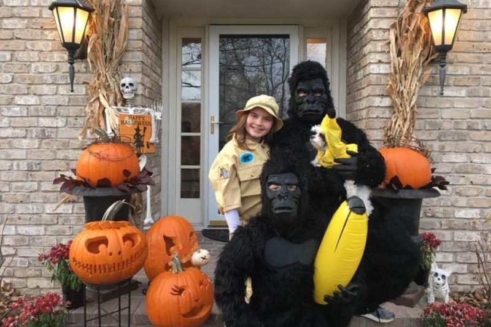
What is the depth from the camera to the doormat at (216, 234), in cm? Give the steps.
Edge pixels: (201, 233), (228, 236)
Physical size across the line of sight ≈ 31.5 cm
Apparent size = √((228 - 201)² + (236 - 233)²) = 27 px
Focal length ≈ 380 px
Depth = focal length × physical size / apparent size = 380 × 31.5 / 27 = 443.3 cm
